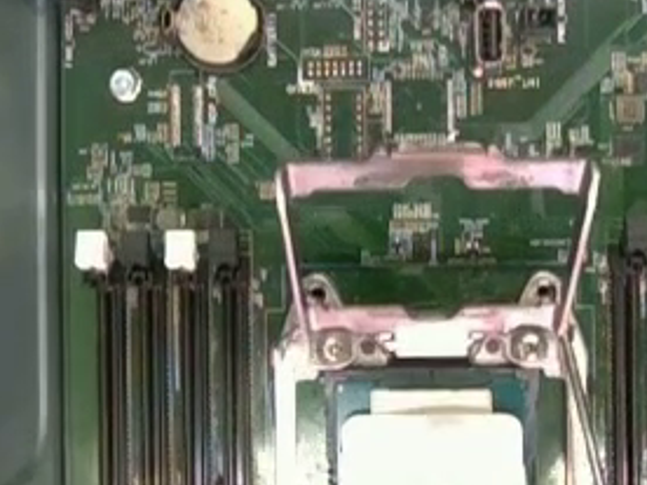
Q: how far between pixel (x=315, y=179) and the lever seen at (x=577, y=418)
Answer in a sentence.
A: Between pixel (x=315, y=179) and the lever seen at (x=577, y=418), the distance is 8.6 cm.
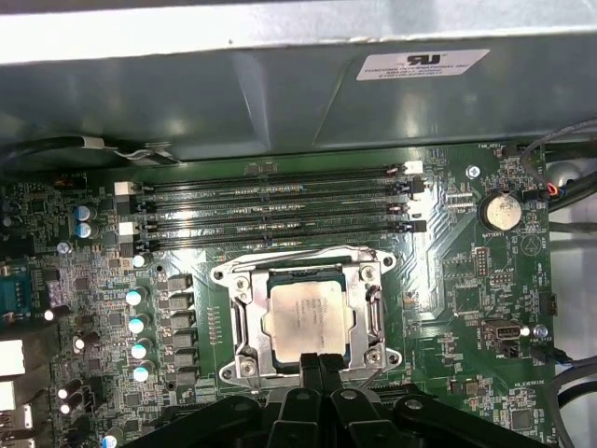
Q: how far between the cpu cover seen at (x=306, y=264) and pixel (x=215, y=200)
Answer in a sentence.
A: Between the cpu cover seen at (x=306, y=264) and pixel (x=215, y=200), the distance is 6.0 cm.
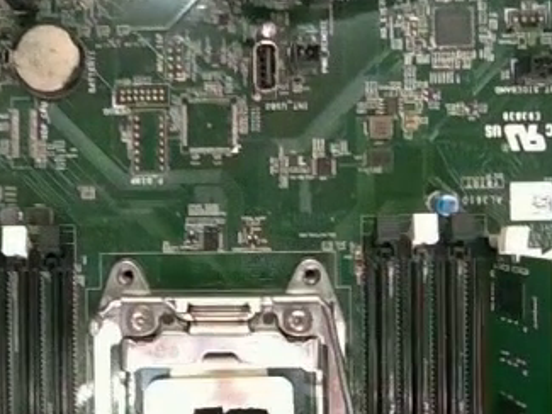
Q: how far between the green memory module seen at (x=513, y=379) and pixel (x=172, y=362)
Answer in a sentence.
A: Between the green memory module seen at (x=513, y=379) and pixel (x=172, y=362), the distance is 9.4 cm.
